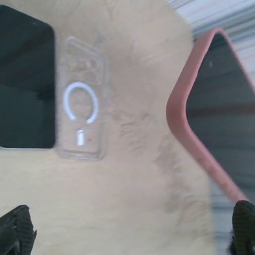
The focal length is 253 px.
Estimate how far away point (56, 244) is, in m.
0.268
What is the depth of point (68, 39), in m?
0.329
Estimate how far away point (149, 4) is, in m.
0.524
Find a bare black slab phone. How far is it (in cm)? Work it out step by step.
Location: (24, 79)
Opposite edges: (23, 13), (23, 148)
Size in the image = 148 − 13 = 135 px
True size ≈ 14.8 cm
Depth = focal length × true size / size in the image = 253 × 14.8 / 135 = 27.7 cm
